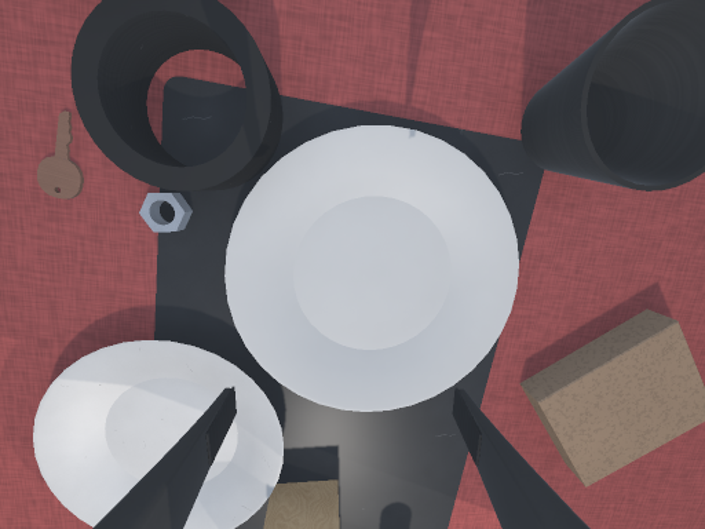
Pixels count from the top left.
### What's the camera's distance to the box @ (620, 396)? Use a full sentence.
From where the picture was taken, the box @ (620, 396) is about 10.4 inches away.

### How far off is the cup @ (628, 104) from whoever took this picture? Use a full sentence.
In this image, the depth of the cup @ (628, 104) is roughly 8.7 inches.

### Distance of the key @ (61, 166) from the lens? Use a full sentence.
The distance between the lens and the key @ (61, 166) is 8.7 inches.

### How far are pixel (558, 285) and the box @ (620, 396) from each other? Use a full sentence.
A string stretched from pixel (558, 285) to the box @ (620, 396) would measure 3.9 inches.

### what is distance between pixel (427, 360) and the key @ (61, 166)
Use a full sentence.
Measured in 3D, the distance from pixel (427, 360) to the key @ (61, 166) is 11.5 inches.

